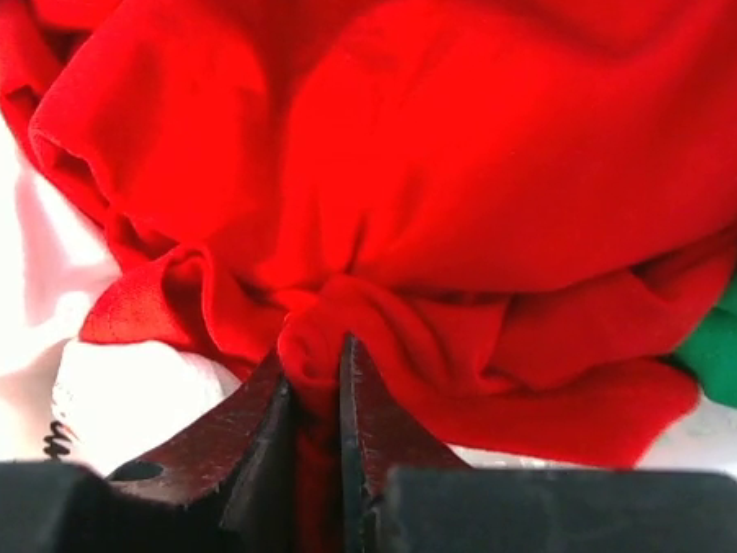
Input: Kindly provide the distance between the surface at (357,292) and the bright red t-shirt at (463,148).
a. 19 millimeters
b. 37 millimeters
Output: b. 37 millimeters
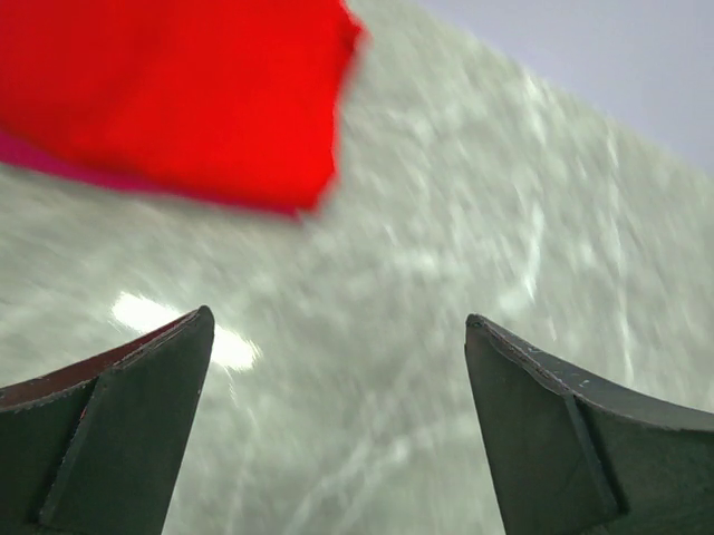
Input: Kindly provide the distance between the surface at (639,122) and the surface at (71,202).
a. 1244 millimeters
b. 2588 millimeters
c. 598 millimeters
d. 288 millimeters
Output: c. 598 millimeters
